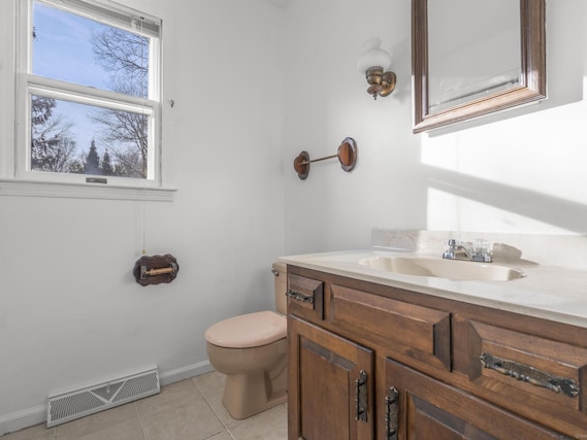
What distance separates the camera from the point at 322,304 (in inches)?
40.6

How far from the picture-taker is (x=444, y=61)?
1.27m

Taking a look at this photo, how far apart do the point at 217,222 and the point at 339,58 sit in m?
1.32

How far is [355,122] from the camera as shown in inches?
67.3

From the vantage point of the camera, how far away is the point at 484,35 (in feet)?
3.72

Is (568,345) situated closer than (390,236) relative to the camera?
Yes

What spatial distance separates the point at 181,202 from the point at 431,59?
62.9 inches

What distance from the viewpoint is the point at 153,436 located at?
56.1 inches

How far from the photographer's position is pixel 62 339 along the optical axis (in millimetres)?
1606

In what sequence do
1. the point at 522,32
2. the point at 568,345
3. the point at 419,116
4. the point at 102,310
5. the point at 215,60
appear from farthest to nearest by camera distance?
the point at 215,60 > the point at 102,310 > the point at 419,116 > the point at 522,32 > the point at 568,345

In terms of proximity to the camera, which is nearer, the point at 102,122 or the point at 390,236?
the point at 390,236

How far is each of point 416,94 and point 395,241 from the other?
0.70 m

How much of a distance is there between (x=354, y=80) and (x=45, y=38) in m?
1.68

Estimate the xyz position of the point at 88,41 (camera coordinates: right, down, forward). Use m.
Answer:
(-1.18, -1.03, 1.74)

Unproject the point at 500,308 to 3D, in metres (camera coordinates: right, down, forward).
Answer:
(0.40, 0.17, 0.56)

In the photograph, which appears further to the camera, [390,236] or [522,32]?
[390,236]

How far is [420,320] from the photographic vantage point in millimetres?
718

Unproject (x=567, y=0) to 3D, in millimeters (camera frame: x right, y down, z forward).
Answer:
(874, -700, 932)

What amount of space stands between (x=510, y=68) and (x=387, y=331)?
1028 millimetres

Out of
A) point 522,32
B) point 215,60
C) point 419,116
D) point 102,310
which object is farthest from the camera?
point 215,60

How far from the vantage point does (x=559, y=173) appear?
0.96m

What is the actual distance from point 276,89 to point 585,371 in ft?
7.75

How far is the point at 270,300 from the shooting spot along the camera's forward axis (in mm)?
2312
